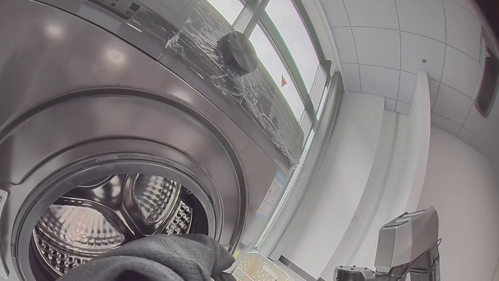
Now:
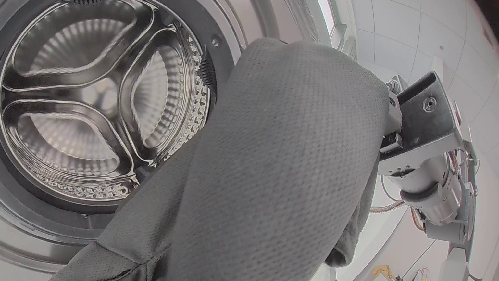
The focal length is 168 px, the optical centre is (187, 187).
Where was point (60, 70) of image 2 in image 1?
hidden
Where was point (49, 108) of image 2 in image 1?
[63, 200]
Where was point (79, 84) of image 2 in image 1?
[88, 182]
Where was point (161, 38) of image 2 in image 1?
hidden
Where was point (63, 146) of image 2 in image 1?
[77, 228]
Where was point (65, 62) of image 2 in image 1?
hidden
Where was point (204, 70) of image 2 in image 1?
[184, 196]
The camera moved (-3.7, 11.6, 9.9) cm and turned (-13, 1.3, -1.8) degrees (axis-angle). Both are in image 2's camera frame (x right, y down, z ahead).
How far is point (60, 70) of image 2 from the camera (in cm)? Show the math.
Match in image 1: hidden, so can't triangulate
Estimated depth ≈ 26.6 cm
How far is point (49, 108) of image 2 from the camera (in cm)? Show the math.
Match in image 1: (63, 200)
Lens distortion: too large to triangulate
Estimated depth ≈ 29.6 cm
